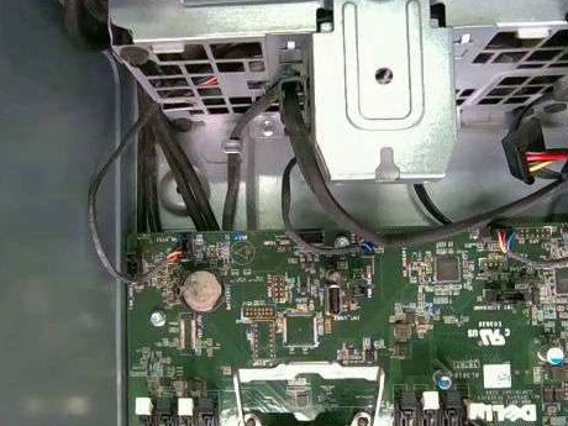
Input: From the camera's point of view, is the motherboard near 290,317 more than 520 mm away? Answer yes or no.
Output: no
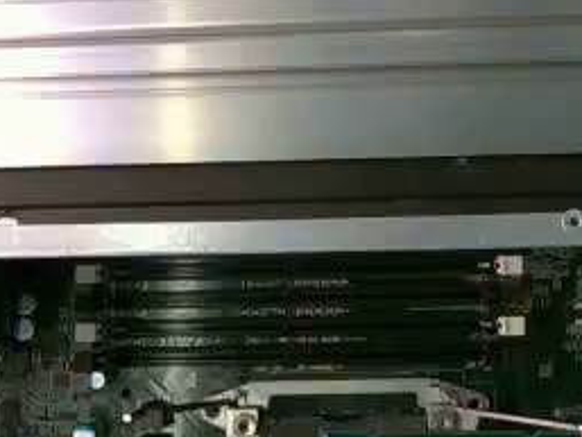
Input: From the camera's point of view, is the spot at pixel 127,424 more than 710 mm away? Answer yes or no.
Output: no
